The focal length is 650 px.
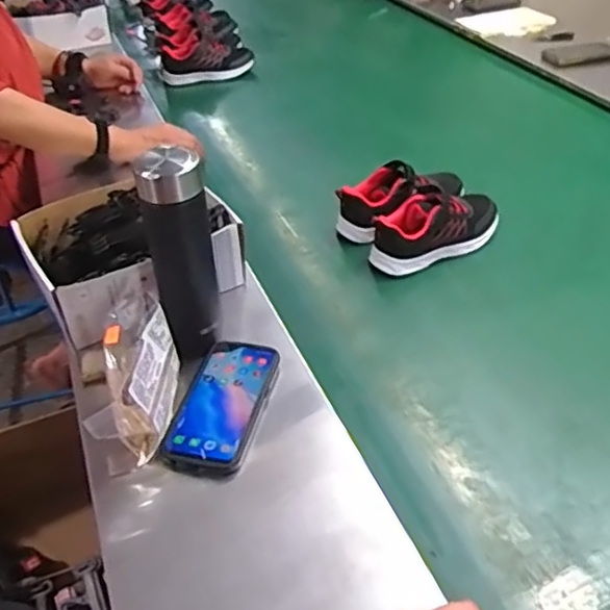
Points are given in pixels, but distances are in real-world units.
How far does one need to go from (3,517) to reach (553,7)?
2.49 metres

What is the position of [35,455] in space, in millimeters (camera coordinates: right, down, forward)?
(-446, 250, 1082)

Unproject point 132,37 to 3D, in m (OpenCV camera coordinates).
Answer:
(-0.394, -0.610, 1.490)

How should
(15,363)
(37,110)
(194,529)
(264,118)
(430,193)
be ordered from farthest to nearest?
(15,363), (264,118), (37,110), (430,193), (194,529)

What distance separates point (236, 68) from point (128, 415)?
103.1 cm

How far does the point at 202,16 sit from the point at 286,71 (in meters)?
0.28

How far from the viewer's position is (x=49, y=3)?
152.0cm

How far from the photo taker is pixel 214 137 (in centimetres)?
117.2

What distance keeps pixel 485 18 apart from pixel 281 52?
48.9cm

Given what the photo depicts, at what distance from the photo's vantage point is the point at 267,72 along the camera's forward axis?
145.8 centimetres

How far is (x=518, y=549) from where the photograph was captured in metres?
0.56

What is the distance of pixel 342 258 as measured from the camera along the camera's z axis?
0.90 meters

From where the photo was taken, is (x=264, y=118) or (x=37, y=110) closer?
(x=37, y=110)

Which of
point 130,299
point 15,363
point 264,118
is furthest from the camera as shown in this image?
point 15,363

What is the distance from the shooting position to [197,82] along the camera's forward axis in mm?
1406

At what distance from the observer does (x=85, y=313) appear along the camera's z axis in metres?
0.72

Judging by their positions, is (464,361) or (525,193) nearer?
(464,361)

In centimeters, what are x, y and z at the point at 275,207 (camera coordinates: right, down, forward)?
(-4.6, -15.0, 100.3)

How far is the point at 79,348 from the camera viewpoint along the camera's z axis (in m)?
0.74

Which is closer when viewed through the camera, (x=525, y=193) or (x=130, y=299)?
(x=130, y=299)

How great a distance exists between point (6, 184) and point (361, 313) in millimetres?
712

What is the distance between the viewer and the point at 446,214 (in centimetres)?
84.7

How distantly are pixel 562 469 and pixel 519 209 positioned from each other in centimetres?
46.0
